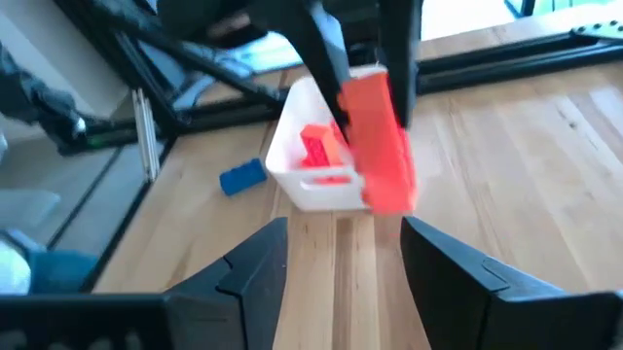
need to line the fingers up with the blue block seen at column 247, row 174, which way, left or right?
Left, no doubt.
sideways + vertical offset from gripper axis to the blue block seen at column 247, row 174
Shift 111 millimeters left and 102 millimeters down.
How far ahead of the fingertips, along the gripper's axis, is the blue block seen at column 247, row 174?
331 millimeters more.
